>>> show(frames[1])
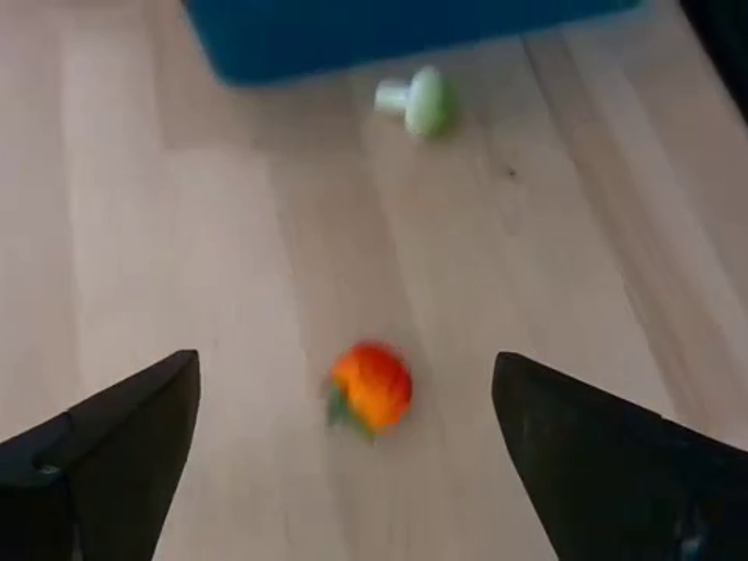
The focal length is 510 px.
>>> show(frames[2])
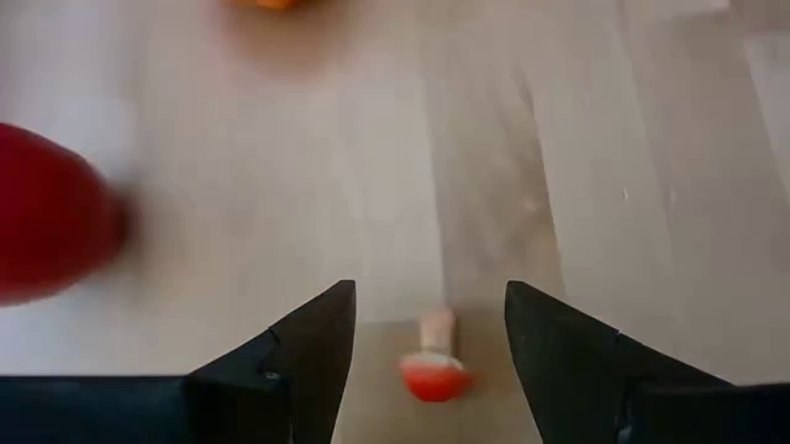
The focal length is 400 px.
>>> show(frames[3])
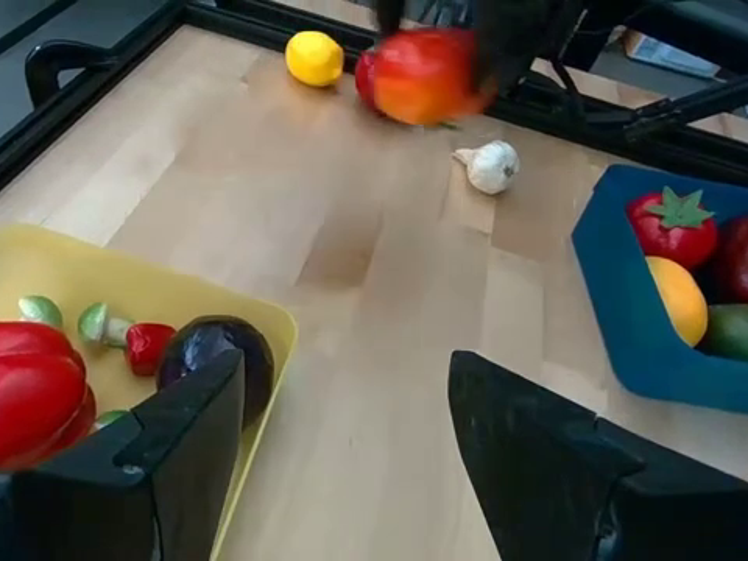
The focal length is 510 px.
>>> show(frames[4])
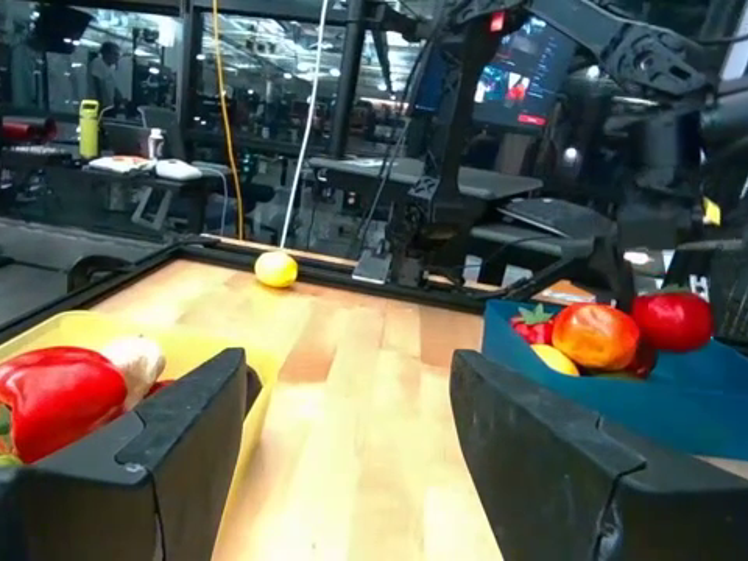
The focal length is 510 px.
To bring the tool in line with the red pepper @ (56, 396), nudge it left.
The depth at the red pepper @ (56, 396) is 30.1 cm.
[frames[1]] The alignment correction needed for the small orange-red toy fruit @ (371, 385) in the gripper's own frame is 1.4 cm right and 3.8 cm down.
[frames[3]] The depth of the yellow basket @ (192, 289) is 33.4 cm.
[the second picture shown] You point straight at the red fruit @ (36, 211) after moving 13.9 cm left and 1.2 cm up.
